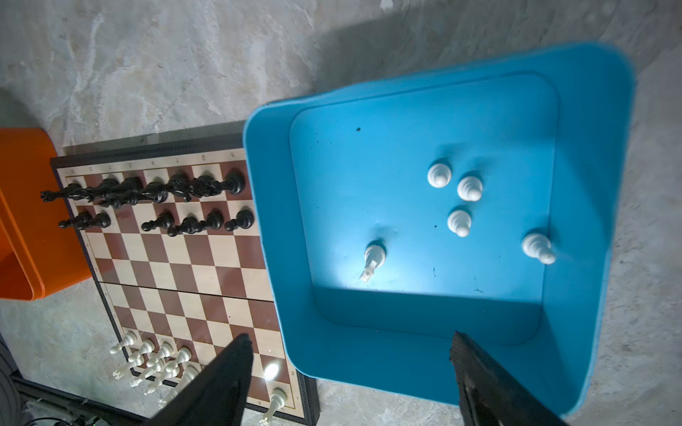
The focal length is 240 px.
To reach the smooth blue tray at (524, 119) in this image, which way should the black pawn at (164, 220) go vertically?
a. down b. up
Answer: b
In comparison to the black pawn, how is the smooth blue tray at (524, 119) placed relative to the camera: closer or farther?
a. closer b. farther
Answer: a
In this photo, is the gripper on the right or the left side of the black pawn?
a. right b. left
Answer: a
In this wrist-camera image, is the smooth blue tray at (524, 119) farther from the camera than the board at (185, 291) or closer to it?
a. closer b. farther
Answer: a
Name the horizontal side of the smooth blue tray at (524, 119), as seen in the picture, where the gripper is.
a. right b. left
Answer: b
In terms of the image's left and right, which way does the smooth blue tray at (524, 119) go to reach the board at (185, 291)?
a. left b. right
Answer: a
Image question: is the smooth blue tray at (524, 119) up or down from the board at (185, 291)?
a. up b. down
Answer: a
